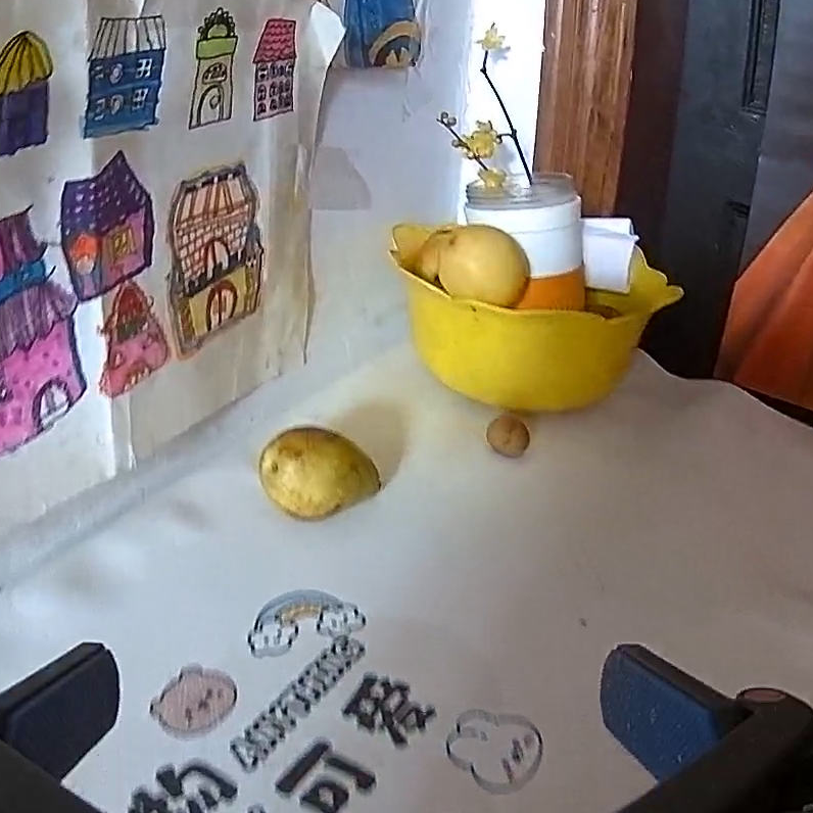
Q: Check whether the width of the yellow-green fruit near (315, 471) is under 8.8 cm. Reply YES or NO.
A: YES
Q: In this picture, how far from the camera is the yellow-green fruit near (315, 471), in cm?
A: About 41.0 cm.
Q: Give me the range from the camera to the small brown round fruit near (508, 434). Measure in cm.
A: Somewhere near 49.3 cm.
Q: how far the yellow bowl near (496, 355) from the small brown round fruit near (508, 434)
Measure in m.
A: Around 0.053 m, point to point.
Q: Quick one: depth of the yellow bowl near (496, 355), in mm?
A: I'd say 497 mm.
